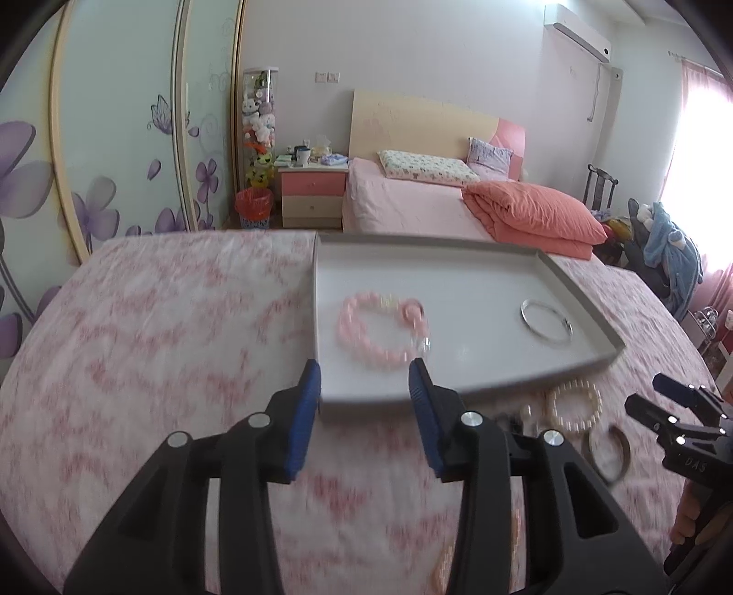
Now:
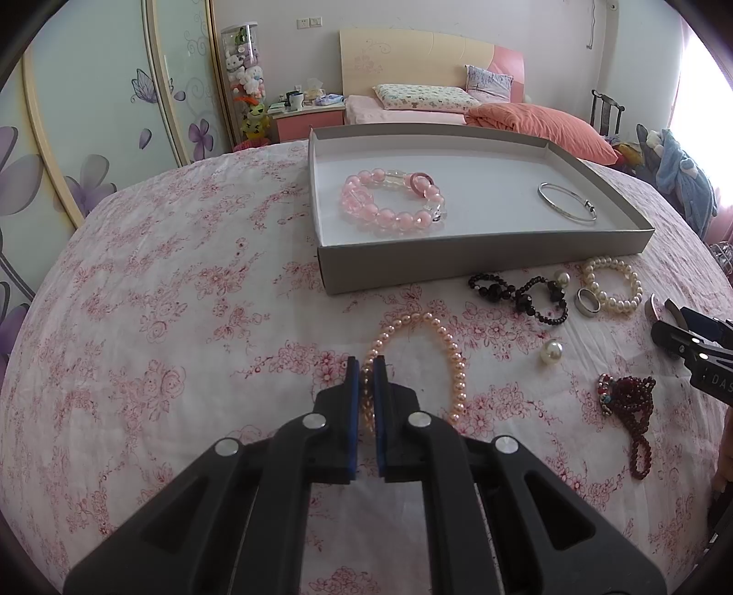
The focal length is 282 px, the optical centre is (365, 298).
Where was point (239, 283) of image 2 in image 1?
[244, 398]
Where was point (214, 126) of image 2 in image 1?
[221, 168]
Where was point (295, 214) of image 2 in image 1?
[295, 331]
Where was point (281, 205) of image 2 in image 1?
[283, 318]
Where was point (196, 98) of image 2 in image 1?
[208, 136]
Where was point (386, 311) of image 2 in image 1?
[369, 443]
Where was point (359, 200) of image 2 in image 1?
[355, 330]
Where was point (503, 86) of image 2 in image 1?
[503, 161]
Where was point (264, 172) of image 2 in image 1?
[267, 268]
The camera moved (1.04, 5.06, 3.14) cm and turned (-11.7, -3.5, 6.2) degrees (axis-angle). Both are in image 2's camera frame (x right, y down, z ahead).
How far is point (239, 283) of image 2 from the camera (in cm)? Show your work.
Match in image 1: (244, 398)
Lens distortion: too large to triangulate
Estimated depth ≈ 16.6 cm
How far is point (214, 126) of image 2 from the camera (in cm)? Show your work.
Match in image 1: (221, 168)
Lens distortion: too large to triangulate
Estimated depth ≈ 143.7 cm
